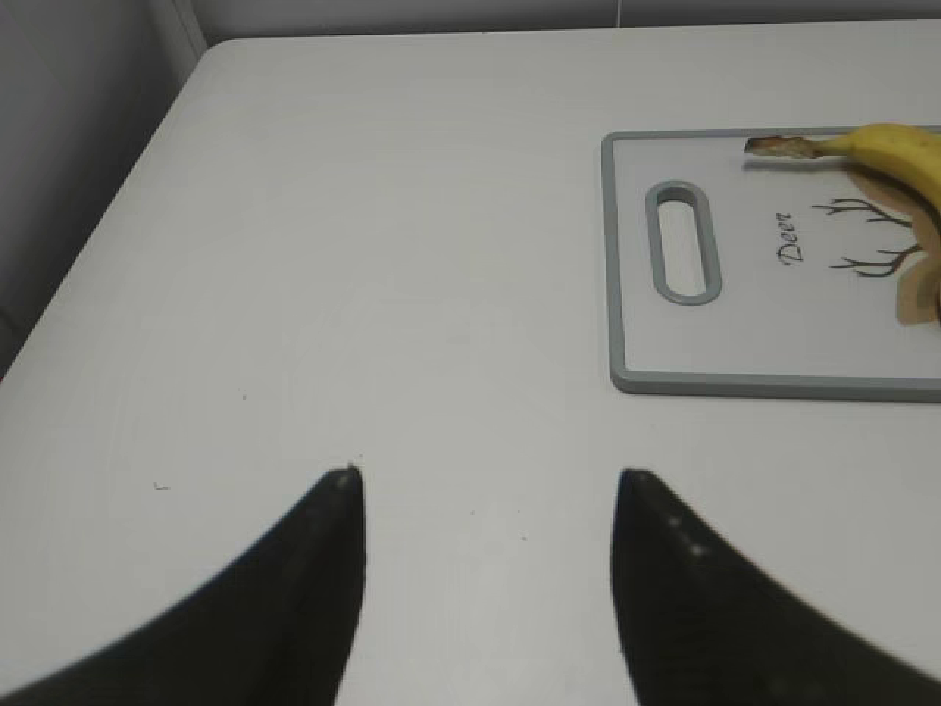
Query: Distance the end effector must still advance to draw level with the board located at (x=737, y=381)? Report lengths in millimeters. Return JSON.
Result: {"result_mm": 254}
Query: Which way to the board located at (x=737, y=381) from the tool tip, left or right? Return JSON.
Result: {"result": "right"}
